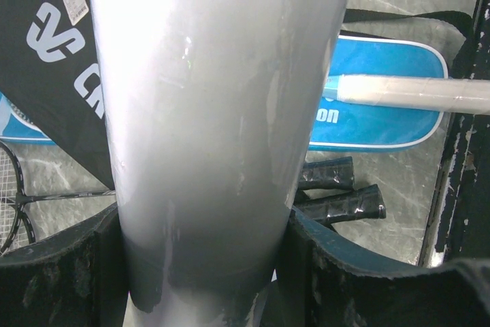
| gap fingertips the blue cover at 354,127 (cm) | 19.1 |
| the tube at 214,66 distance from fingertips (cm) | 9.6 |
| the black cover at 36,81 side relative to gripper (left/right) | left |
| forward gap from fingertips along the tool axis to the black cover at 36,81 (cm) | 26.3 |
